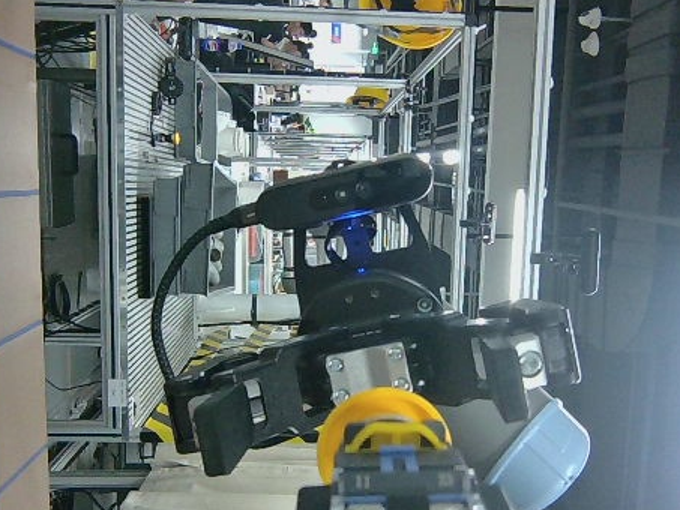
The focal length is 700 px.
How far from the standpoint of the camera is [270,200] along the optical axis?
33.1 centimetres

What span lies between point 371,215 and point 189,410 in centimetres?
13.4

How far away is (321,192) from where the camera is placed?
1.076 ft

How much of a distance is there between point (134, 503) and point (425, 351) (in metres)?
1.88

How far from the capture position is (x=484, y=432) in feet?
1.48

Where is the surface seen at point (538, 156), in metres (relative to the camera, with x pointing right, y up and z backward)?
(0.390, 0.194, -1.384)

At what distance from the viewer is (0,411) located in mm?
1095

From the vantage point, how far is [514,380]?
23.4 centimetres

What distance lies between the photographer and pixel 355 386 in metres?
0.27

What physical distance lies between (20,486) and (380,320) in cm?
108.7

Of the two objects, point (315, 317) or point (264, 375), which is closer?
point (264, 375)

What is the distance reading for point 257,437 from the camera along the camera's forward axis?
0.839 ft

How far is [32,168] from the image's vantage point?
119.5 centimetres

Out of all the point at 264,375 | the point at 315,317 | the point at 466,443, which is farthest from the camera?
the point at 466,443

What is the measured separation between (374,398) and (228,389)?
0.194ft

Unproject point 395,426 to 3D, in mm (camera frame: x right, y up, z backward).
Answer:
(13, -42, -169)

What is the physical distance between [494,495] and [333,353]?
138 millimetres

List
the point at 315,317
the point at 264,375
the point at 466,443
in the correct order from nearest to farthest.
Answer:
the point at 264,375 < the point at 315,317 < the point at 466,443

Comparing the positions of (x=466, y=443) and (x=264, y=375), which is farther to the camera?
(x=466, y=443)

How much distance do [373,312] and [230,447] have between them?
0.307 feet

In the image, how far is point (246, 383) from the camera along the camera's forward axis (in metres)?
0.27

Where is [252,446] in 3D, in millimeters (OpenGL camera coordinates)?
(-34, -74, -271)
